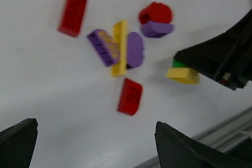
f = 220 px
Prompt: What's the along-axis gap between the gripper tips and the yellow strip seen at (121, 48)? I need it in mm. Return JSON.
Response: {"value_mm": 217}

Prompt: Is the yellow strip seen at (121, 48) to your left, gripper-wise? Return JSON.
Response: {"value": false}

